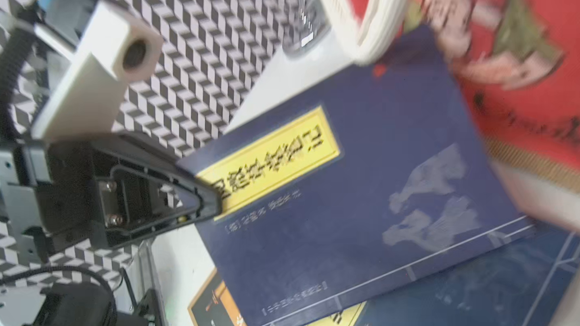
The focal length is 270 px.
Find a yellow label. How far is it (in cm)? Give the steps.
Location: (294, 150)
Endpoints: (217, 190), (330, 130)
Apparent size = √((330 - 217)² + (190 - 130)²) = 128 px
Physical size ≈ 8.5 cm
Distance from the camera = focal length · physical size / apparent size = 270 · 8.5 / 128 = 17.9 cm
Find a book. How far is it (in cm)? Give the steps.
Location: (364, 197)
Endpoints: (215, 264), (475, 130)
Apparent size = √((475 - 215)² + (264 - 130)²) = 292 px
Physical size ≈ 18.4 cm
Distance from the camera = focal length · physical size / apparent size = 270 · 18.4 / 292 = 17.0 cm
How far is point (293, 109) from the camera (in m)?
0.176
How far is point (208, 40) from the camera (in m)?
0.599
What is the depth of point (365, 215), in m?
0.173
